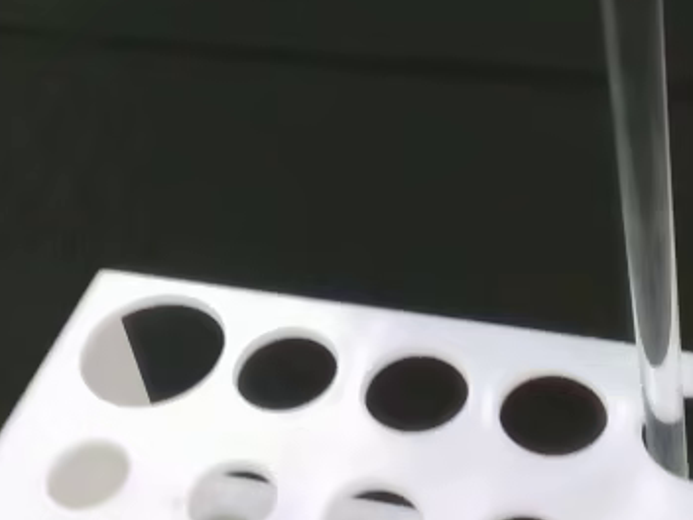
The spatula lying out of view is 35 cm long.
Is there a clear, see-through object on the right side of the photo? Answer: Yes, there is a clear, see-through object on the right side.
State how much farther from the camera the point at (40, 298) is than the point at (501, 455). Measure in cm. Round it. Write numbers in words. Answer: Seventeen centimetres.
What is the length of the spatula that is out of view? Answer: The spatula is 35 cm long.
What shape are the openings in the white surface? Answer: The openings are round.
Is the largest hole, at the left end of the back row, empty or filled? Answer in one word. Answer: Empty
Which would the camera see as farther away: the white test tube rack near (424, 495) or the point at (130, 223)? Answer: The point at (130, 223).
